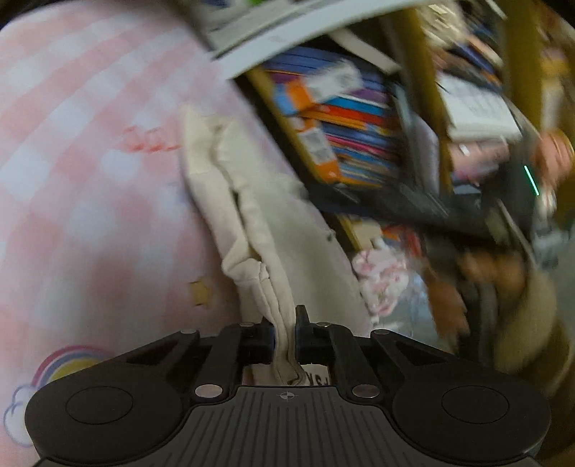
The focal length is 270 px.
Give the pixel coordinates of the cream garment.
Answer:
[252, 223]

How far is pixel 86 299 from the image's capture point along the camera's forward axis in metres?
0.102

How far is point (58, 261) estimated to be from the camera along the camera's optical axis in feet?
0.303

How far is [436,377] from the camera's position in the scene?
6.0 cm

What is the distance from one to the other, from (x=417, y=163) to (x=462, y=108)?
6.86 inches

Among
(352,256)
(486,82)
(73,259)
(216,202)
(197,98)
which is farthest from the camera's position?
(352,256)

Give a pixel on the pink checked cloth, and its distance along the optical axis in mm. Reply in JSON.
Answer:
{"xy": [79, 151], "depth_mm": 114}

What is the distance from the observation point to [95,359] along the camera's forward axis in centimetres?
9.6

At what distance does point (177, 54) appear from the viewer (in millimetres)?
237

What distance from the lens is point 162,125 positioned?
0.628 ft

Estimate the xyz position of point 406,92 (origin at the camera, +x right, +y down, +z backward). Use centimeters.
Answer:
(23.8, -32.0, -44.3)

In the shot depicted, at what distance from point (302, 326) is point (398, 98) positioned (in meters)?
0.509

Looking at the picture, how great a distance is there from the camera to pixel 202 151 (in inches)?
8.66

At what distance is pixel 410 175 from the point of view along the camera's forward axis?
57.8 centimetres

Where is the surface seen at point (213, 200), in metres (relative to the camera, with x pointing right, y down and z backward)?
(-0.055, -0.035, -0.190)

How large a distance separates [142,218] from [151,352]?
0.343 ft

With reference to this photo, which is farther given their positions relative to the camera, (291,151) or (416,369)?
(291,151)

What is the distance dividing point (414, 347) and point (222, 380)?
6.3cm

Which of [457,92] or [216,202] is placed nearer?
[216,202]
